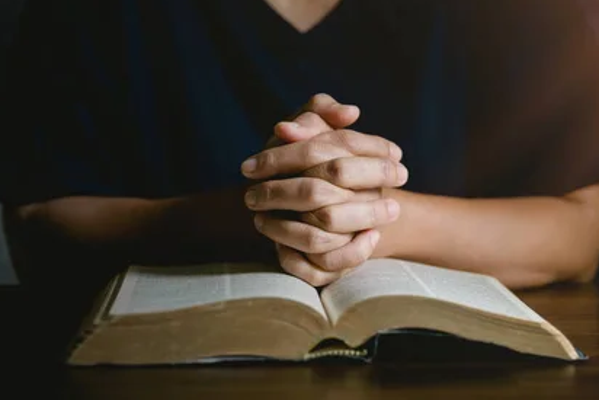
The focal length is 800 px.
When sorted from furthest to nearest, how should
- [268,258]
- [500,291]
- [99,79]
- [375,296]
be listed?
[99,79]
[268,258]
[500,291]
[375,296]

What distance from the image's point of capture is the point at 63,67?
1213 millimetres

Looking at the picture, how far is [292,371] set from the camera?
62 cm

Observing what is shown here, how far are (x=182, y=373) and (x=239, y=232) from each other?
1.13ft

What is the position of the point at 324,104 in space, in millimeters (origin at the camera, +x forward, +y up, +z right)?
(871, 105, 28)

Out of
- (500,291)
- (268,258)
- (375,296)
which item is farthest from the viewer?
(268,258)

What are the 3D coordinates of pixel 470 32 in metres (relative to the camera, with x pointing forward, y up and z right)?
(1.30, 0.28, 0.28)

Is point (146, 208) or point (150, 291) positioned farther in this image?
point (146, 208)

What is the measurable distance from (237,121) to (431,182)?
1.09ft

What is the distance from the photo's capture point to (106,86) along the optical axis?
1.24 metres

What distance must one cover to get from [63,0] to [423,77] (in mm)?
577

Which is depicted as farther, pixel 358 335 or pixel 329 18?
pixel 329 18

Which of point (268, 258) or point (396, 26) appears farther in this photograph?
point (396, 26)

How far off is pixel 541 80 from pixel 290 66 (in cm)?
40

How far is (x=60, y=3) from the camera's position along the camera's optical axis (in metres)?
1.23

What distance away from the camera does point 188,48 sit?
1245 mm

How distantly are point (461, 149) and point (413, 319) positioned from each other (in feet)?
2.43

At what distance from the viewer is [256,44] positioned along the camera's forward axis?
1233 millimetres

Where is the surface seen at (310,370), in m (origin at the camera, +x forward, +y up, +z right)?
(0.62, -0.13, 0.01)

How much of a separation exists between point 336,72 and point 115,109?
1.15 ft

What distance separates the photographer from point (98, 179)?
1139 mm

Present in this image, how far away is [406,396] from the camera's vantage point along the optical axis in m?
0.56

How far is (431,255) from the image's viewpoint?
38.0 inches
